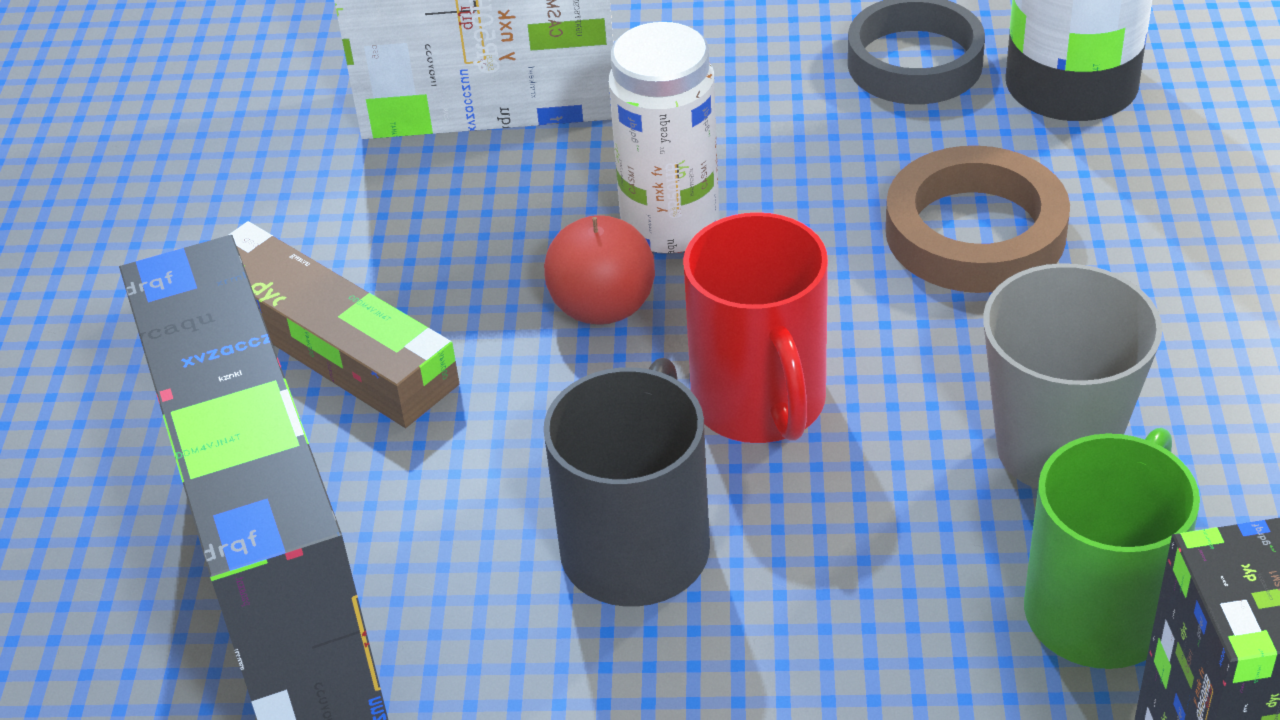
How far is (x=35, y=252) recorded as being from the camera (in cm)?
125.8

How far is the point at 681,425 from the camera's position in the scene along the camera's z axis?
102.5 centimetres

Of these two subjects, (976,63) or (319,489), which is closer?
(319,489)

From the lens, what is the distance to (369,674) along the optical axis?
3.047ft

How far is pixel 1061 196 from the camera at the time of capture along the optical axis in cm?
120.3

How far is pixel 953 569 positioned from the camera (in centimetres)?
103.3

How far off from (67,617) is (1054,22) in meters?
0.692

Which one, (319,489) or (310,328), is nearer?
(319,489)

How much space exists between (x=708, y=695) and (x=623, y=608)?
2.79 inches

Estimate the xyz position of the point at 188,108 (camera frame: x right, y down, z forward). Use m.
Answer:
(-0.310, -0.173, 1.357)

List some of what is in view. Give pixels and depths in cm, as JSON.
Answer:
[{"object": "box", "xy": [346, 330], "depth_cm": 113.7}]

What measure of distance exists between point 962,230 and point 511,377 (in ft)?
0.974

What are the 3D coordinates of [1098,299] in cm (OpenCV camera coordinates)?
(24.5, -3.2, 105.7)

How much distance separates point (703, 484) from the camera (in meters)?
1.004

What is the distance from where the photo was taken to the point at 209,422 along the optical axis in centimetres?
91.2

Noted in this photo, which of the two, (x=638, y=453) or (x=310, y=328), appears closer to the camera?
(x=638, y=453)

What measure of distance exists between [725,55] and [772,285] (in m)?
0.298

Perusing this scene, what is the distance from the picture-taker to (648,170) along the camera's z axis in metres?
1.170
